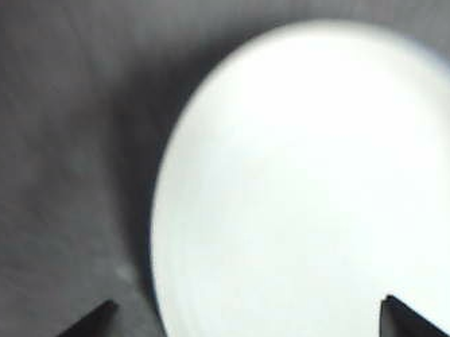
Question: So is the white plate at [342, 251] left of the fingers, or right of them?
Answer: The answer is right.

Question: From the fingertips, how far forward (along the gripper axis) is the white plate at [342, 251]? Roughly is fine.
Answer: 0.16 m along the approach axis.

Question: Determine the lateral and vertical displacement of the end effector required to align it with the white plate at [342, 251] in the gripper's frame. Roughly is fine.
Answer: The gripper should go 0.04 m to the right and 0.07 m down.

